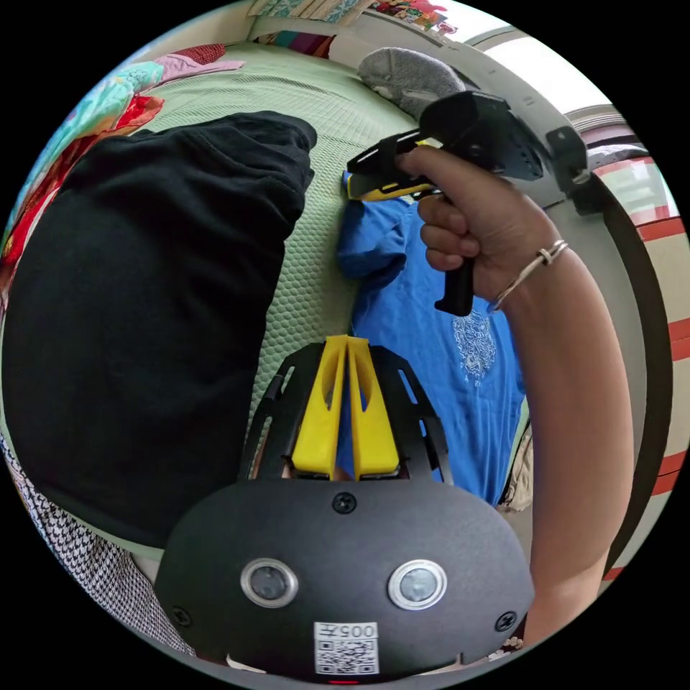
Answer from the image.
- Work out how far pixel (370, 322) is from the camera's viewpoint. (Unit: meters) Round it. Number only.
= 0.19
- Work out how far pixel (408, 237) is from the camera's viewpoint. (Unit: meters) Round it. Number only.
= 0.21
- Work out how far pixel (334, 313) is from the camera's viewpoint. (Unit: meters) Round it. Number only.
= 0.18
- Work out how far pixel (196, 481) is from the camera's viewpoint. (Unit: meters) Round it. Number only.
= 0.09
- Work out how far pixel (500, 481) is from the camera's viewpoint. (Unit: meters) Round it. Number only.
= 0.29
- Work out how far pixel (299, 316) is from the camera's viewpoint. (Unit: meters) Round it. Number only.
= 0.16
